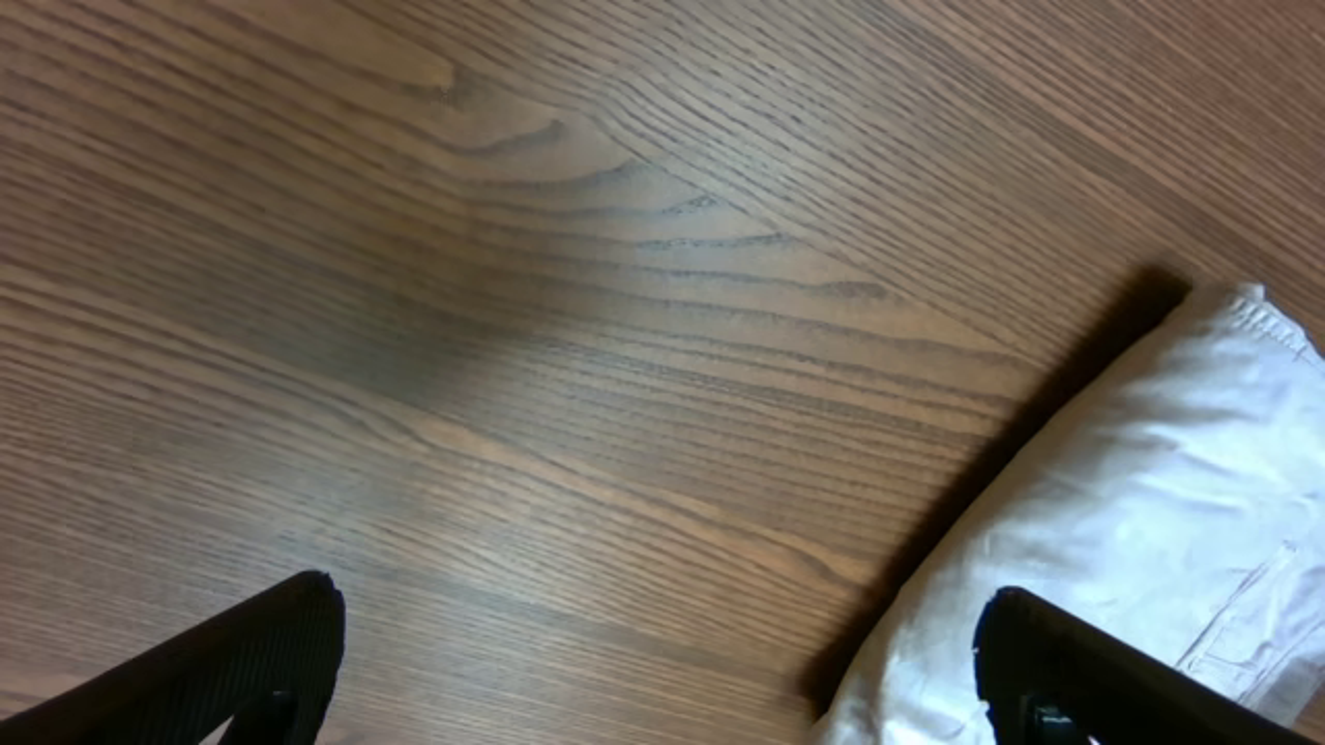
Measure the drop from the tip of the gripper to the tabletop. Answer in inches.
The drop is 7.1 inches.

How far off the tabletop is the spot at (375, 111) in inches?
Its height is 0.0 inches.

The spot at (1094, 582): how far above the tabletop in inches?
It's 1.7 inches up.

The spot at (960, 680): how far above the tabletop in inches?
Its height is 1.7 inches.

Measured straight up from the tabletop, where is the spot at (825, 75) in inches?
Its height is 0.0 inches.

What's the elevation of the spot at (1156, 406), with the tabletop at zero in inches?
Its height is 1.5 inches.

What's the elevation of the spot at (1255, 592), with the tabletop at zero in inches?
It's 1.6 inches up.

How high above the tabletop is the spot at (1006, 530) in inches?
It's 1.2 inches up.

